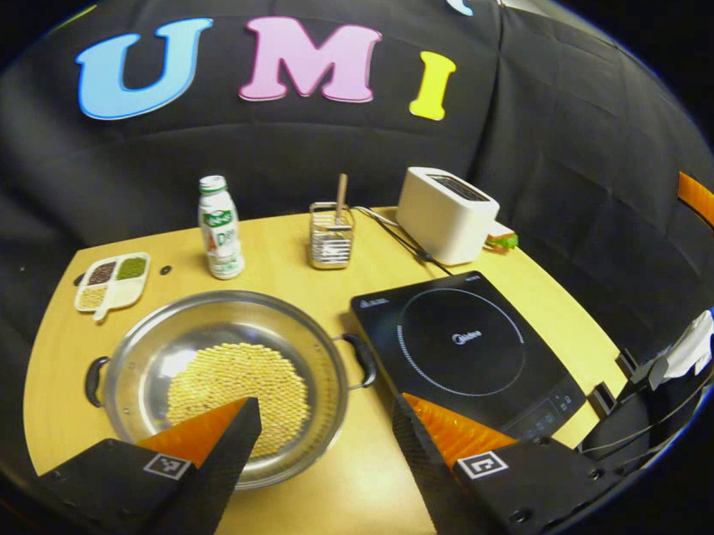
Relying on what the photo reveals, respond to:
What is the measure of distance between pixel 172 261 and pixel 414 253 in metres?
0.529

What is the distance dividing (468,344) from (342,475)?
244 mm

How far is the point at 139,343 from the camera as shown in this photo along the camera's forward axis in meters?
0.264

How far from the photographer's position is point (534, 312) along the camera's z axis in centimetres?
47.8

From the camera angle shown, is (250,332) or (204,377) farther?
(250,332)

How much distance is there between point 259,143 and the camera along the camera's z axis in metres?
0.587

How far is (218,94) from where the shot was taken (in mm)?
454

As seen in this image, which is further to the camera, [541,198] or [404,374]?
[541,198]

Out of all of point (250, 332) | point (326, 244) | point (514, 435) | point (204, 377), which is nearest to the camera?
point (514, 435)

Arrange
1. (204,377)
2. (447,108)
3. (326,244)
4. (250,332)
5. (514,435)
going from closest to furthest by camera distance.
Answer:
(514,435)
(204,377)
(250,332)
(326,244)
(447,108)

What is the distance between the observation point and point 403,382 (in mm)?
288

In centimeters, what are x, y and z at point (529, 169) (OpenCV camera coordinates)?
(63.4, -40.1, 80.1)

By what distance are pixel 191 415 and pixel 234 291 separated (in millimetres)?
204

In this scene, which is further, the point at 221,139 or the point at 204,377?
the point at 221,139

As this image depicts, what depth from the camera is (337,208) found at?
0.524 m

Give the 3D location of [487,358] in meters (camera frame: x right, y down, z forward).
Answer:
(0.176, 0.133, 0.318)

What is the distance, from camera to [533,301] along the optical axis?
1.654 feet

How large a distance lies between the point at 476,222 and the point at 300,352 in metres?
0.412

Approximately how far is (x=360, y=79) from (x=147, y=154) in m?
0.576

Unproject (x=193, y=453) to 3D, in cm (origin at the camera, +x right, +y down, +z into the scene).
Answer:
(-5.9, 8.1, 6.8)

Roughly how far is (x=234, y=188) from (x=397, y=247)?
0.444 metres

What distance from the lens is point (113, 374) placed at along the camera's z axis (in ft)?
0.686

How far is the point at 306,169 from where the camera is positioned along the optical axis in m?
0.696
